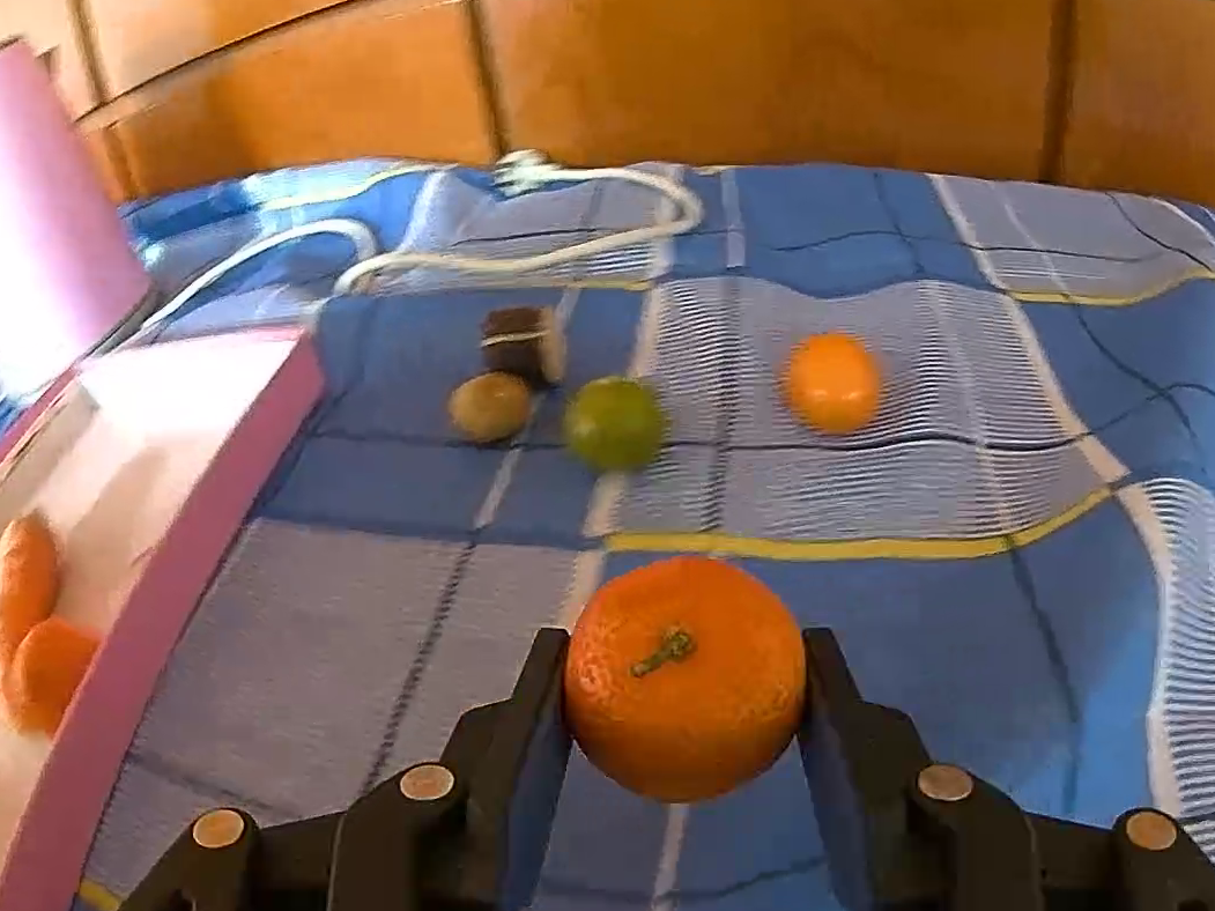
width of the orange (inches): 1.4
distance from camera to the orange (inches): 3.7
